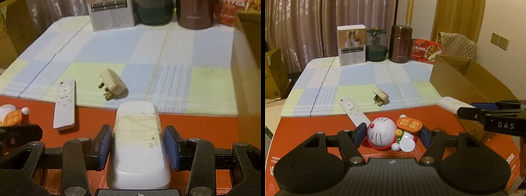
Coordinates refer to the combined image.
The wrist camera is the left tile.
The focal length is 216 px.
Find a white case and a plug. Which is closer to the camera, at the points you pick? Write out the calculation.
White case: at (139, 147), depth ≈ 12.4 cm
Plug: at (112, 84), depth ≈ 38.3 cm
Depths: 12.4 < 38.3
Closer: white case
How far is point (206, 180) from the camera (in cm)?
6.4
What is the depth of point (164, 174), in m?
0.110
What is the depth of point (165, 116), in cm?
35.5
